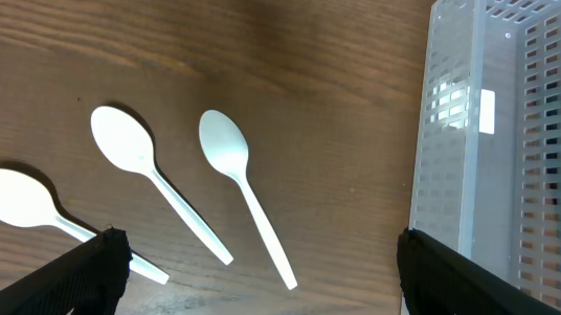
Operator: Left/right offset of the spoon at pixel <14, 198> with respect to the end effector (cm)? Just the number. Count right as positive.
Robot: -19.5
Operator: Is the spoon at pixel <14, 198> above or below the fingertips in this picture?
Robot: above
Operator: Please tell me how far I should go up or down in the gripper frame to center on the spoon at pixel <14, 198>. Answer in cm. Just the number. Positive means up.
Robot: -9.7
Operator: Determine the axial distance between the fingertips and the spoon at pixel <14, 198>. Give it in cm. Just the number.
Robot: 14.5
